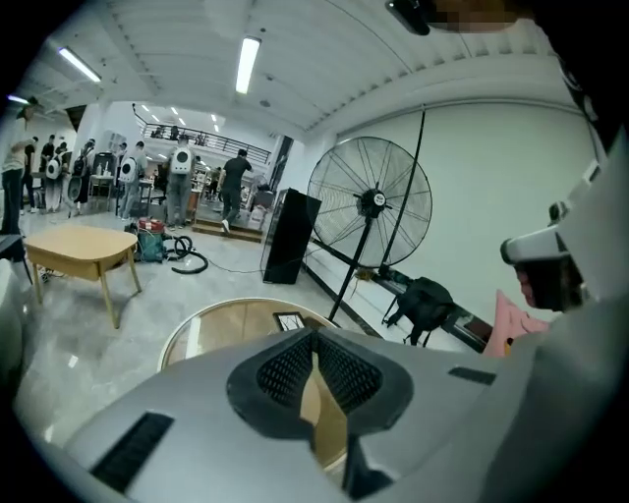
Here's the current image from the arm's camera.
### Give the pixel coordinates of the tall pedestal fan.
(371, 201)

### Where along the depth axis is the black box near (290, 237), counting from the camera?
1.74 metres

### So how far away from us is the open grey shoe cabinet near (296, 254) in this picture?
I'd need a view that shows the open grey shoe cabinet, and this one doesn't.

